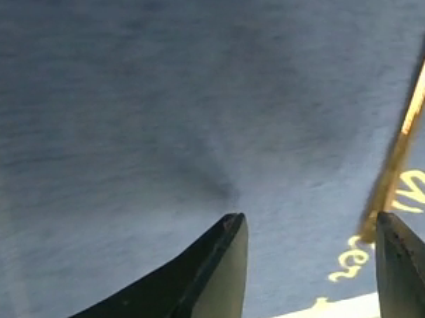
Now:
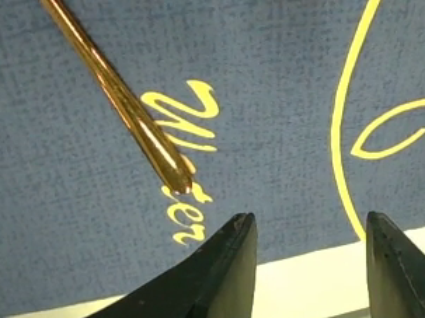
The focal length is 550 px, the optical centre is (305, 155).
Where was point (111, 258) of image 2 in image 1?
[263, 291]
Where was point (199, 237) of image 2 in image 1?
[347, 272]
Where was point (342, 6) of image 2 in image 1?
out of view
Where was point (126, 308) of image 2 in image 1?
on the gripper
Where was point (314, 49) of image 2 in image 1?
out of view
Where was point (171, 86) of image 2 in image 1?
out of view
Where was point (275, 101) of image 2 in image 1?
out of view
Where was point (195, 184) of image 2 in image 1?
hidden
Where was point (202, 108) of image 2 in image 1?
out of view
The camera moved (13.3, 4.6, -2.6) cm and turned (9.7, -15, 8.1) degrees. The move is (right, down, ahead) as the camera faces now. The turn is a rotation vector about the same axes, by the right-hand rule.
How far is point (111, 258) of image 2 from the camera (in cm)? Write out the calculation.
Same point in image 1: (263, 291)
Lens distortion: small
Corrected for the turn = (263, 291) rotated by (-9.7, 15, -8.1) degrees = (438, 394)
Parallax in x = 438 - 111 = 327 px
Pixels from centre = 438 - 305 = 133 px
Depth = (focal length * move right - pixels from centre * move ahead) / parallax = (550 * 13.3 - 133 * (-2.6)) / 327 = (7315 - (-345.8)) / 327 = 7660.8 / 327 = 23.4 cm
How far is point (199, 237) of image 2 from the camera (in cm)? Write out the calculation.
Same point in image 1: (347, 272)
Lens distortion: small
Corrected for the turn = (347, 272) rotated by (-9.7, 15, -8.1) degrees = (530, 366)
Parallax in x = 530 - 199 = 331 px
Pixels from centre = 530 - 305 = 225 px
Depth = (focal length * move right - pixels from centre * move ahead) / parallax = (550 * 13.3 - 225 * (-2.6)) / 331 = (7315 - (-585)) / 331 = 7900 / 331 = 23.9 cm
